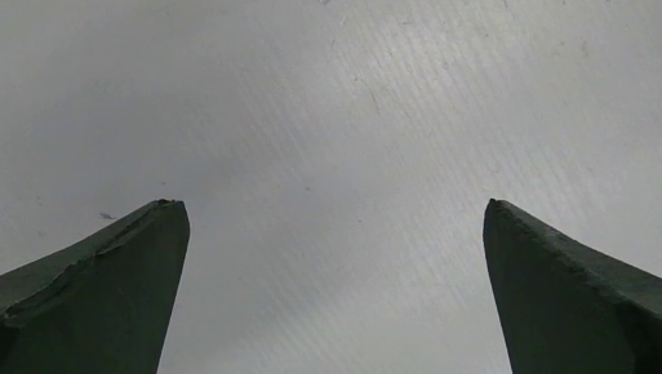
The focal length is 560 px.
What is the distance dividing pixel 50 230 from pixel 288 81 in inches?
4.84

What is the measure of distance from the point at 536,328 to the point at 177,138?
0.18 m

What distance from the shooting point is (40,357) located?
81 millimetres

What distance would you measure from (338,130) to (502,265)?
0.13m

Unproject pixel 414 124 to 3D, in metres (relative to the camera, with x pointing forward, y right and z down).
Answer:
(0.251, 0.038, -0.028)

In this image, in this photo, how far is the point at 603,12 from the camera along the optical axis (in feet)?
0.81

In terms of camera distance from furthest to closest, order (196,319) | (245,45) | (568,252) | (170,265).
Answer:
(196,319), (245,45), (170,265), (568,252)

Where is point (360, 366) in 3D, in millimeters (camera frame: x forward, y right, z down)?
(271, 14, 84)

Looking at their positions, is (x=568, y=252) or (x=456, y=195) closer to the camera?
(x=568, y=252)

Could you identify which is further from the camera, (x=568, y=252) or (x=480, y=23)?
(x=480, y=23)

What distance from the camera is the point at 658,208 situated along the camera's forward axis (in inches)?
10.49

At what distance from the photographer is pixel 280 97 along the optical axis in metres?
0.24

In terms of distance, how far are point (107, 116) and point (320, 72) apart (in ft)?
0.31

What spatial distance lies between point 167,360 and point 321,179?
11.0cm

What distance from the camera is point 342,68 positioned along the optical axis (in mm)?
244

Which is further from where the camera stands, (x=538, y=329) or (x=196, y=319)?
(x=196, y=319)

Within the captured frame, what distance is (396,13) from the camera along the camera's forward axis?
9.47 inches

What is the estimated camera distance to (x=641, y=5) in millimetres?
247

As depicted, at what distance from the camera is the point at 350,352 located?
27.0 cm

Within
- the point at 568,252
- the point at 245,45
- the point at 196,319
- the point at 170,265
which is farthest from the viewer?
the point at 196,319

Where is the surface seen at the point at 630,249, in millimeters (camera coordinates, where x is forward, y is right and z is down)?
(269, 144, 30)

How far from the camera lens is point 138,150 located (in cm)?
24.4

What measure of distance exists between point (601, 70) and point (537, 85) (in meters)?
0.03
